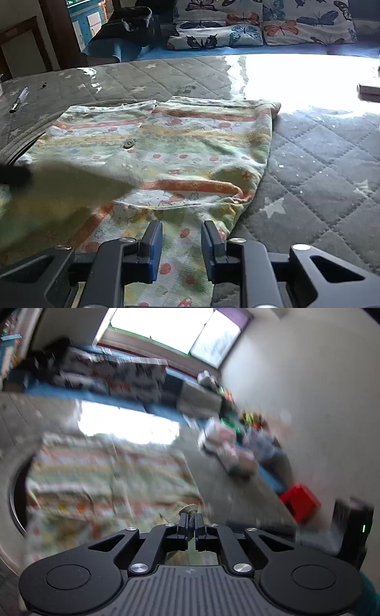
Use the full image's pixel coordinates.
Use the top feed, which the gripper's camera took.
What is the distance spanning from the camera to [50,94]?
0.566 metres

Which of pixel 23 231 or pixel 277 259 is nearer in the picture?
pixel 277 259

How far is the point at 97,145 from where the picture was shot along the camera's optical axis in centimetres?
36.5

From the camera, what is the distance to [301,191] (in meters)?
0.243

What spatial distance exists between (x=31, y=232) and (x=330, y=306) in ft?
0.791

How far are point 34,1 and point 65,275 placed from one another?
295.9 centimetres

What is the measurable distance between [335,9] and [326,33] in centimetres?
17.6

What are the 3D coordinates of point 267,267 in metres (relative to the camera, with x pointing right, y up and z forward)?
(0.023, -0.033, 0.079)

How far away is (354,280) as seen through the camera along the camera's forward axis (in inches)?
2.66

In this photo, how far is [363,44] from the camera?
145.7 centimetres

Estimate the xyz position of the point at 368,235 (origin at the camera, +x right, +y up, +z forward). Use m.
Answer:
(0.140, -0.063, 0.191)

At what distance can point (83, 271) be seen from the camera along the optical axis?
84 mm

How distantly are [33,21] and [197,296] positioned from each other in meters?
2.947

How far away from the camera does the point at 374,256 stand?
175mm

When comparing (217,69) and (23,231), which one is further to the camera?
(217,69)

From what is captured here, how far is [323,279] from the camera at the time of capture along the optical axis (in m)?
0.067

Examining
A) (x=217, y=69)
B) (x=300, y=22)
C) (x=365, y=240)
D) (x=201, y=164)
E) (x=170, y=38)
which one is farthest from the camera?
(x=170, y=38)
